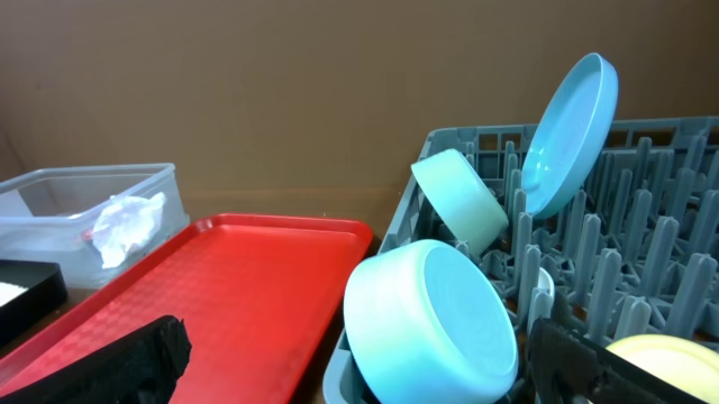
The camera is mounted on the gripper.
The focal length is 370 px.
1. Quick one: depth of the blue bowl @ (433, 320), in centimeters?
18.7 centimeters.
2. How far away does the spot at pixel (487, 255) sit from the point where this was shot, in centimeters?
37.2 centimeters.
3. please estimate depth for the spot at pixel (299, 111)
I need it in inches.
24.8 inches.
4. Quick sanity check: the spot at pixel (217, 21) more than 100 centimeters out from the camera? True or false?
False.
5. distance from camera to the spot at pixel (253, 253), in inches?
19.5 inches.
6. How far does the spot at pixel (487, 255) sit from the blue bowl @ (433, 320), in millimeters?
208 millimeters.
